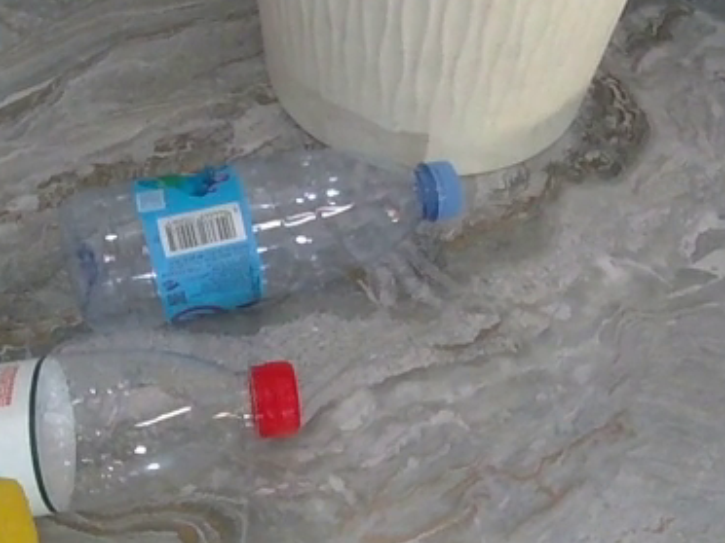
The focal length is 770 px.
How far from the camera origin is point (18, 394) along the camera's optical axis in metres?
0.30

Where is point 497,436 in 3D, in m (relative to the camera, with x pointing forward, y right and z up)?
(0.367, 0.065, -0.079)

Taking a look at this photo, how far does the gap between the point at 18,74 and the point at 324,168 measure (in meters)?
0.25

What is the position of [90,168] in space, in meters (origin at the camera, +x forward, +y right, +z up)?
(0.458, -0.161, 0.062)

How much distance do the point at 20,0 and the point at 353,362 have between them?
381mm

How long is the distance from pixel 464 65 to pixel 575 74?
0.279 feet

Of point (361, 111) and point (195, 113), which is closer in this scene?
point (361, 111)

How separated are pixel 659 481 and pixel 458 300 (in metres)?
0.13

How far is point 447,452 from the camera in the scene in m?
0.36

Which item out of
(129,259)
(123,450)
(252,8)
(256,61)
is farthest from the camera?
(252,8)

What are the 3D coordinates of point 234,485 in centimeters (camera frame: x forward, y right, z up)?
(34.8, -5.6, -9.5)

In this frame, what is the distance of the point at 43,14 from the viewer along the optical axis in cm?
54.3

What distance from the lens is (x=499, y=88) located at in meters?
0.41

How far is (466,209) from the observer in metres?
0.45

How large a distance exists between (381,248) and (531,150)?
0.13 meters

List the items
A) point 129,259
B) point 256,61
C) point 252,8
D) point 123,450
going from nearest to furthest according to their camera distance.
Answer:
point 123,450 → point 129,259 → point 256,61 → point 252,8

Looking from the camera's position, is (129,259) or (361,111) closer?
(129,259)

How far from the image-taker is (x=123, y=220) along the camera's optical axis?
34.8 cm

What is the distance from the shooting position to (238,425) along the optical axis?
328 mm

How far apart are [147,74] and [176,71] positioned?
0.063 feet

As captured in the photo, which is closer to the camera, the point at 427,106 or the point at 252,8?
the point at 427,106

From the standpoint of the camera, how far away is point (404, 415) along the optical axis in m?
0.37

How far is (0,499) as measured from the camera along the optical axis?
9.2cm
